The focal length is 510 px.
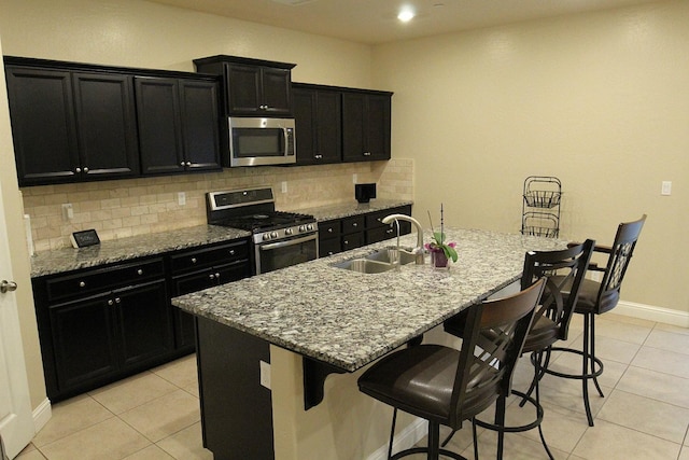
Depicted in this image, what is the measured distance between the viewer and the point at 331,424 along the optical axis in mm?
2146

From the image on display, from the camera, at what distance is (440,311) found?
2064 mm

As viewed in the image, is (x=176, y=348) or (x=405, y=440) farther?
(x=176, y=348)

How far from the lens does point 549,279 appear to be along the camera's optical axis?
2297 millimetres

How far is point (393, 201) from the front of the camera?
6.03 metres

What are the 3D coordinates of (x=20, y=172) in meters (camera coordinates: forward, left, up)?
(3.17, 2.01, 0.36)

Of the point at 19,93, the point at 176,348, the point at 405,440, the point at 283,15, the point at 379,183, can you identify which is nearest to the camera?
the point at 405,440

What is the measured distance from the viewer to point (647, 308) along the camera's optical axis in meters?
4.62

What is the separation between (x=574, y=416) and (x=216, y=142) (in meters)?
3.29

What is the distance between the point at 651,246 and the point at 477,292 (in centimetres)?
309

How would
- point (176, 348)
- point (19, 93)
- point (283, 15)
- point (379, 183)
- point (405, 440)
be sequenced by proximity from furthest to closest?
1. point (379, 183)
2. point (283, 15)
3. point (176, 348)
4. point (19, 93)
5. point (405, 440)

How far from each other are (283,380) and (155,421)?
1.49m

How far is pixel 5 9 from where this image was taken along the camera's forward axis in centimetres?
330

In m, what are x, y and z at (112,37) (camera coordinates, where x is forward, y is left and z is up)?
(3.84, 1.75, 1.45)

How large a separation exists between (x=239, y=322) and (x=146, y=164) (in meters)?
2.29

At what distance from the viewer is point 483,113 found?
5328 mm

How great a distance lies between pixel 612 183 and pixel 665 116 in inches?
27.2

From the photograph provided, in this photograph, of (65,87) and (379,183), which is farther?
(379,183)

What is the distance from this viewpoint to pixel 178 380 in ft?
11.6

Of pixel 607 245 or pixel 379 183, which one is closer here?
pixel 607 245

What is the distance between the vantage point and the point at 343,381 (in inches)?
86.7

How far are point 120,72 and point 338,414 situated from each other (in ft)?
9.28

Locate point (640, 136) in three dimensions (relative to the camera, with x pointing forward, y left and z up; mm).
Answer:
(4461, -2588, 820)
